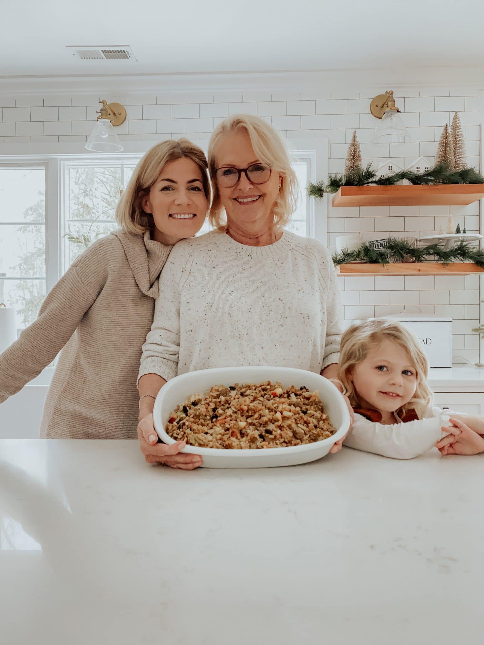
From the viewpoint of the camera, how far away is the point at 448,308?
327 centimetres

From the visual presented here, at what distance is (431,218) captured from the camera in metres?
3.23

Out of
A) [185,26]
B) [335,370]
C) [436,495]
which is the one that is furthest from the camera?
[185,26]

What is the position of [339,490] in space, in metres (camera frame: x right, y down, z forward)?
(0.16, 0.28, 0.79)

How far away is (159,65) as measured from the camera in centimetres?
307

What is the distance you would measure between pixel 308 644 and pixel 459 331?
318cm

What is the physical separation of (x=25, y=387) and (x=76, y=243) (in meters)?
1.14

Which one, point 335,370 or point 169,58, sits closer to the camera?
point 335,370

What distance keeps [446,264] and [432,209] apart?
1.69 feet

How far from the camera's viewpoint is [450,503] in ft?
2.40

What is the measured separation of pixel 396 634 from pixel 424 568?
13cm

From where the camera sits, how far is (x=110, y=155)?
3.37 metres

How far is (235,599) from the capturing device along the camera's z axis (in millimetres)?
503

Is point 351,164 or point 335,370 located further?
point 351,164

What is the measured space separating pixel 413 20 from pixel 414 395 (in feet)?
7.67

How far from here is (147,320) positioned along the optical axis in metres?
1.28

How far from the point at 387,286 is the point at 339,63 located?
1479mm

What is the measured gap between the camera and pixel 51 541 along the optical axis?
0.62 metres

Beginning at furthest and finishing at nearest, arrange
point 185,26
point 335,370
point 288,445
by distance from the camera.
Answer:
point 185,26, point 335,370, point 288,445

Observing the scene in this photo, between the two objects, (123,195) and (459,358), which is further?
(459,358)

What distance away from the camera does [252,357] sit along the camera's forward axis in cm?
119

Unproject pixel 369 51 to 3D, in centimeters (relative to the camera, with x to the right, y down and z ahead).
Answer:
(78, -165, 288)

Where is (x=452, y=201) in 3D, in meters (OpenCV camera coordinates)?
(1.37, -0.79, 3.08)
